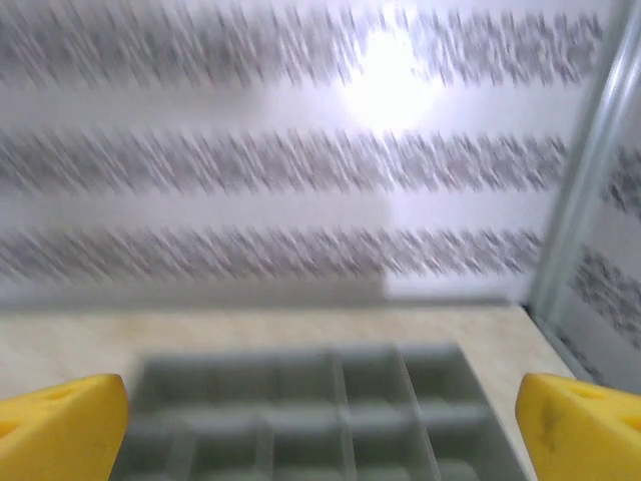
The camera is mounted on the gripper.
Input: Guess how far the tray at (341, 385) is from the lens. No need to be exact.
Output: approximately 34 cm
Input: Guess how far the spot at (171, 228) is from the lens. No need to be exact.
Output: approximately 55 cm
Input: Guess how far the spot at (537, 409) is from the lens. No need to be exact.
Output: approximately 9 cm
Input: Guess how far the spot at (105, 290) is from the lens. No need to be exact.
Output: approximately 59 cm
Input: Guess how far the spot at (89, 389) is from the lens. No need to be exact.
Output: approximately 8 cm
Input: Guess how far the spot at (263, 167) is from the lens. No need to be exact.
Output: approximately 52 cm
